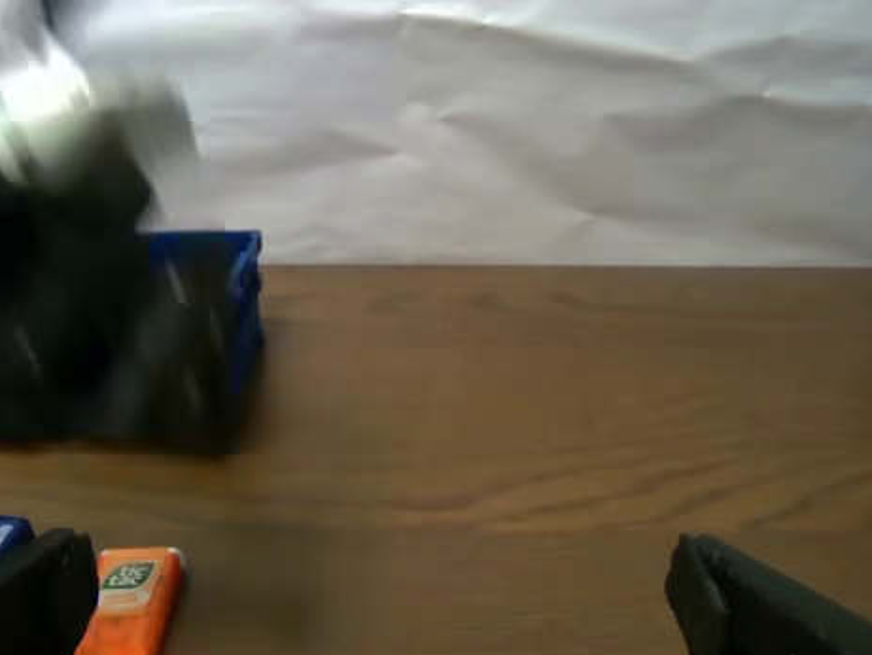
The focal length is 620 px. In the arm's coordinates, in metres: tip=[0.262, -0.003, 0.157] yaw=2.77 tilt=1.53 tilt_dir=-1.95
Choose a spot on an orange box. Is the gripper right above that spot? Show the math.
Orange box: at (120, 646)
Where the gripper would land: below the image
Gap right in the image ≈ -0.108 m
Gap up in the image ≈ 0.076 m
Image right, in the arm's axes = (cos(yaw), sin(yaw)) = (cos(2.77), sin(2.77)) = (-0.932, 0.363)
Image up, in the arm's axes = (-sin(yaw), cos(yaw)) = (-0.363, -0.932)
Move = gap right * image right + gap up * image up = -0.108 * (-0.932, 0.363) + 0.076 * (-0.363, -0.932) = (0.073, -0.110) m
Goal = tip + move = (0.262, -0.003) + (0.073, -0.110) = (0.335, -0.113) m
Length of the move = sqrt(0.073^2 + (-0.110)^2) = 0.132 m
Lined up (within 0.02 m)? 0.132 >= 0.02, so no
